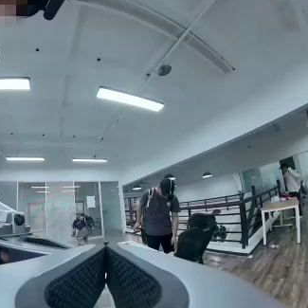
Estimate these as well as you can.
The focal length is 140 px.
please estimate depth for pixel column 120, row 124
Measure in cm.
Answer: Roughly 444.6 centimeters
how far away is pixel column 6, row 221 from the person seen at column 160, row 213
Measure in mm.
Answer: Roughly 1950 millimeters
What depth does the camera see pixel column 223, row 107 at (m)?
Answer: Roughly 3.079 meters
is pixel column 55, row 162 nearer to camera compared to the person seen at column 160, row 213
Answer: No
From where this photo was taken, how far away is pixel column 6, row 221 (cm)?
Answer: Roughly 11.6 centimeters
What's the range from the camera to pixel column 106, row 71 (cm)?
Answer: Roughly 257.5 centimeters
